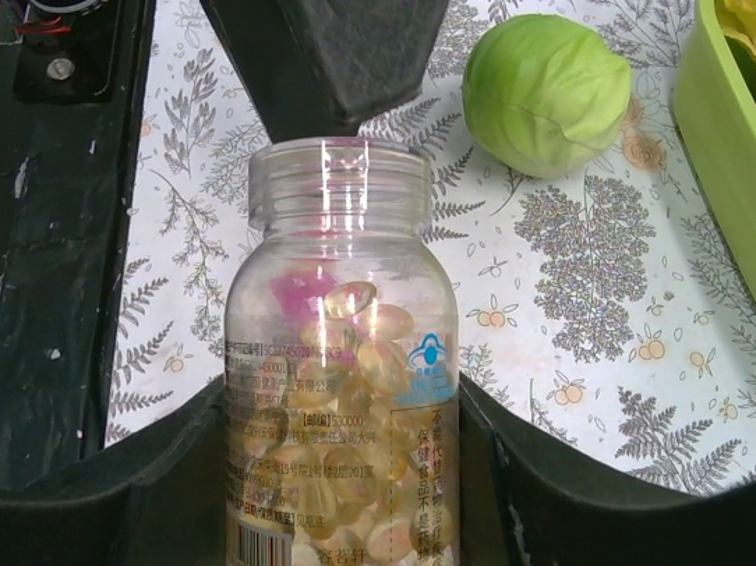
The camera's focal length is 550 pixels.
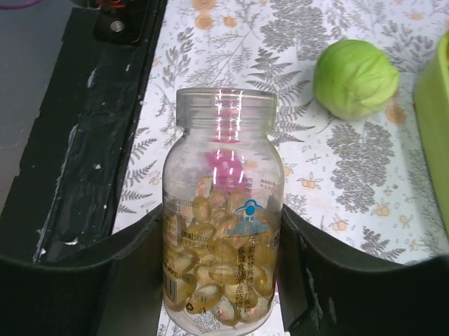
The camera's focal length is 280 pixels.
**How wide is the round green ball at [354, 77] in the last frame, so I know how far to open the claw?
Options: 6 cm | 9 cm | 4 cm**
9 cm

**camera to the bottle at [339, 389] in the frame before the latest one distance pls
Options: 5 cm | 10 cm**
10 cm

